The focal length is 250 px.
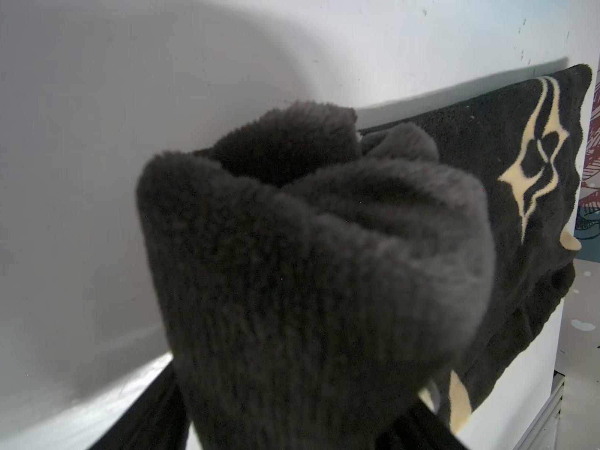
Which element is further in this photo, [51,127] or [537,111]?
[537,111]

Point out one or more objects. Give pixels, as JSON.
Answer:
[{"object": "pillowcase", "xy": [316, 272]}]

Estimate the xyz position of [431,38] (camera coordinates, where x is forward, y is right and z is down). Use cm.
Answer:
(16.3, 8.2, -11.0)

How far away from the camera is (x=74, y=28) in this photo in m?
0.070

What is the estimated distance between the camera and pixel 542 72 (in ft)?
0.872

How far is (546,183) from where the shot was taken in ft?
0.883

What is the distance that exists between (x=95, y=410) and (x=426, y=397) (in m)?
0.207

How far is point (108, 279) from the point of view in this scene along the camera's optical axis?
3.36 inches

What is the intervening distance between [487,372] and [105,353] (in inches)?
12.83

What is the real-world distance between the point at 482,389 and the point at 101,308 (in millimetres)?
329

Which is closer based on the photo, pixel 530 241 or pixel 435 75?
pixel 435 75

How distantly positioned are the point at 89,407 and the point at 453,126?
0.749 ft

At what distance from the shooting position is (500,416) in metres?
0.345

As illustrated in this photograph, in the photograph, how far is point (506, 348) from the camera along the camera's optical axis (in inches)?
11.29

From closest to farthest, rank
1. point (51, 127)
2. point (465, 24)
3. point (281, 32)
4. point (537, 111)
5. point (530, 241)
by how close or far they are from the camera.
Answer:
point (51, 127) < point (281, 32) < point (465, 24) < point (537, 111) < point (530, 241)

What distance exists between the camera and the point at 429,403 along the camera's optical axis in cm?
19.9

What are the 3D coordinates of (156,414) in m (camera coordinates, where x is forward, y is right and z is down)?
(0.064, -0.038, 0.046)

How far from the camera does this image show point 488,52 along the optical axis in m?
0.203
